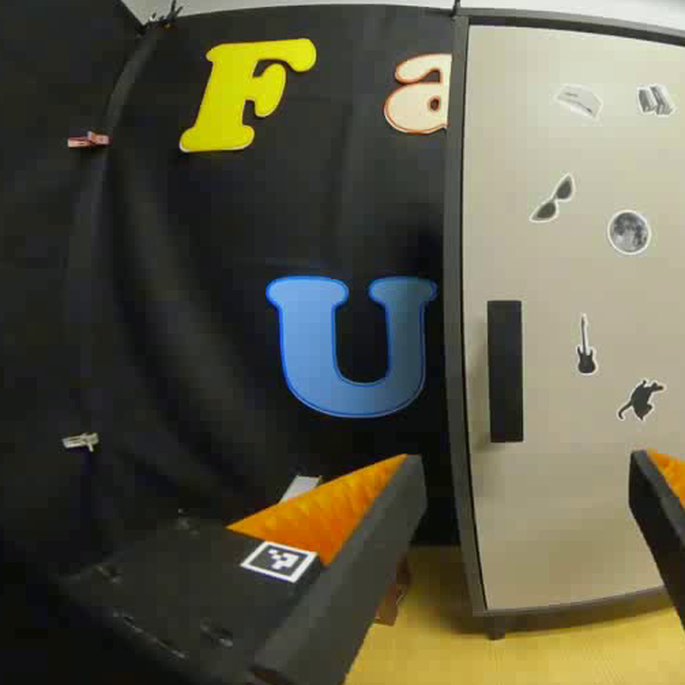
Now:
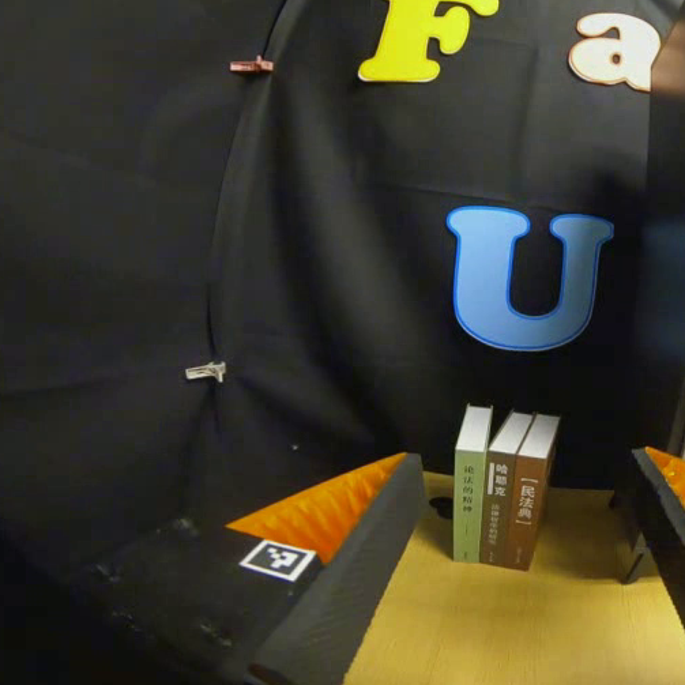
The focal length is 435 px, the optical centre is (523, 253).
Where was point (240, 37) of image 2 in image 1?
[77, 112]
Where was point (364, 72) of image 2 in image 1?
[184, 143]
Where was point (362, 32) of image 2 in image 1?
[188, 98]
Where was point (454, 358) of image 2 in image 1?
[294, 428]
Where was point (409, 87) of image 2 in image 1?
[226, 155]
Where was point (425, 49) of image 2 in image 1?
[241, 113]
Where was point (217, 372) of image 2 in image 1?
[89, 442]
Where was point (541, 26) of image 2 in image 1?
[359, 76]
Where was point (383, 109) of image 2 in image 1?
[205, 179]
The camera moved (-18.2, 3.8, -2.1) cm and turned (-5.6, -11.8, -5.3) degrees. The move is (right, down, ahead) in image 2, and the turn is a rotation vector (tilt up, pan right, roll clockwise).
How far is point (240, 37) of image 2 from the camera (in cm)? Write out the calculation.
Match in image 1: (77, 112)
Lens distortion: too large to triangulate
Estimated depth ≈ 62.0 cm
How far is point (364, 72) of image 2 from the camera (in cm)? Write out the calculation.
Match in image 1: (184, 143)
Lens distortion: too large to triangulate
Estimated depth ≈ 78.1 cm
